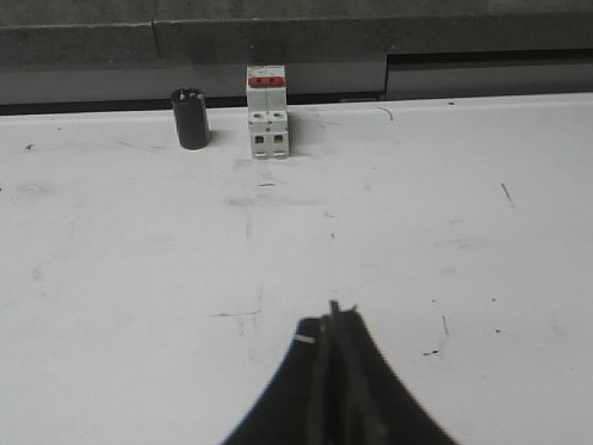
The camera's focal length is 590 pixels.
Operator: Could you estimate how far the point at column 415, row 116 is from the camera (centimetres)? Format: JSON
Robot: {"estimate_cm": 59.7}
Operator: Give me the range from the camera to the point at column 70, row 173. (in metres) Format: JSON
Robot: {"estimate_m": 0.541}
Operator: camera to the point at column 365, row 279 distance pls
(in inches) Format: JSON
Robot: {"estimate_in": 17.0}
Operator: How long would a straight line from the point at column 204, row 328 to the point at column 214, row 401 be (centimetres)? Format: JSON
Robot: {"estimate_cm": 5.6}
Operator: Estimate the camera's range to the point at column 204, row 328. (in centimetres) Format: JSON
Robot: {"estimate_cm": 40.6}
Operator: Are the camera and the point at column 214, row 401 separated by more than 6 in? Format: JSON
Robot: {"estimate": true}
